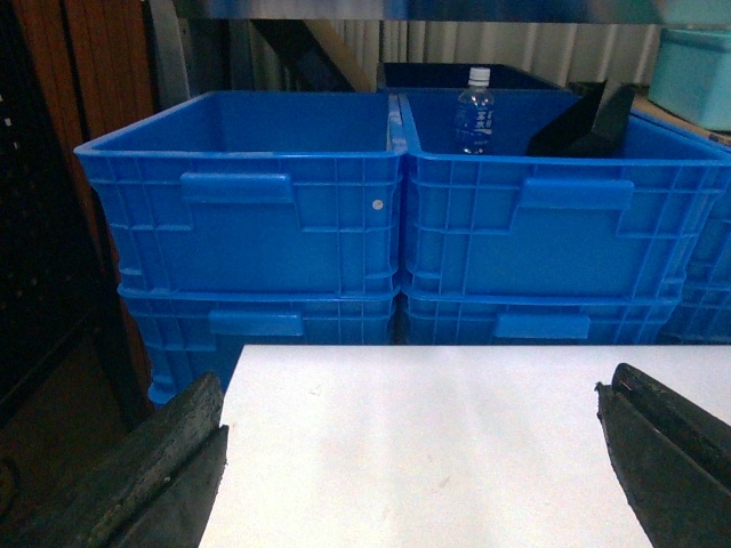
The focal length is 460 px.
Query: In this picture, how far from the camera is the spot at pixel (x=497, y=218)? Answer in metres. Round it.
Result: About 0.46m from the camera.
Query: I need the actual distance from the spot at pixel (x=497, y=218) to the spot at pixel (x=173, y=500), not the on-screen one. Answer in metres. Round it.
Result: Approximately 0.42m.
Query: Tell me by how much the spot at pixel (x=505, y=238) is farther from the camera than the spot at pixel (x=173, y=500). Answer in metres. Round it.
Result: That's about 0.39m.
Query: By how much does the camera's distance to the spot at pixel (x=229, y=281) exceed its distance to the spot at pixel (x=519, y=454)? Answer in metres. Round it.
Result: Estimated 0.10m.
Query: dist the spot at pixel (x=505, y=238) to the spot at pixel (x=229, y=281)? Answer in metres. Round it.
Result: ~0.29m
